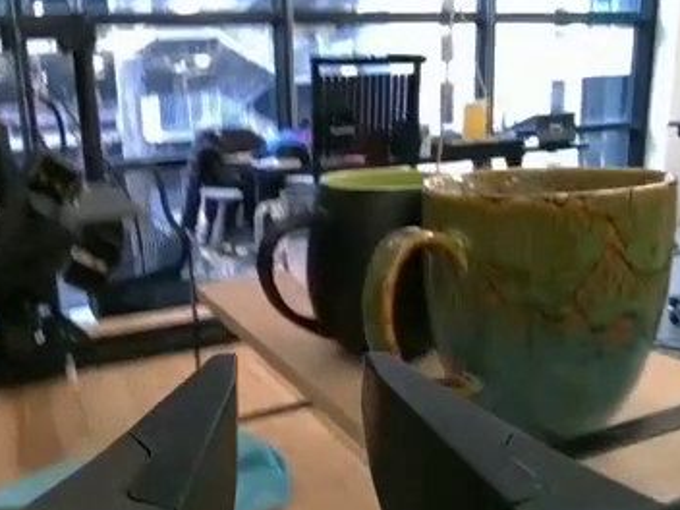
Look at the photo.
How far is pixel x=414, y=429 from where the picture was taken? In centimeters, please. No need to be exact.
about 8 centimeters

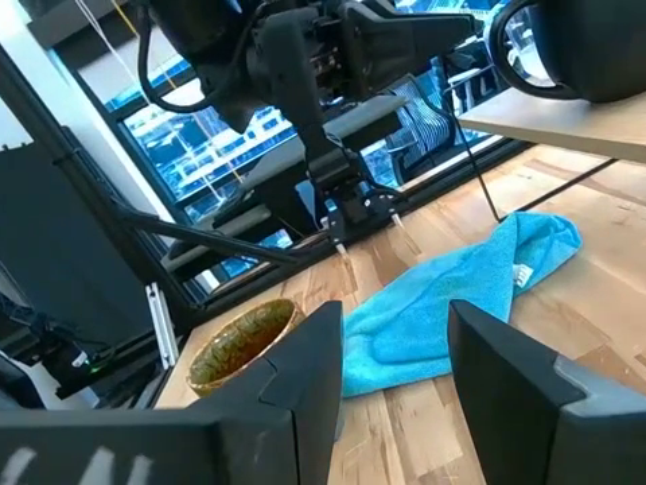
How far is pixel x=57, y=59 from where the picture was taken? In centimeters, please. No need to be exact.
about 343 centimeters

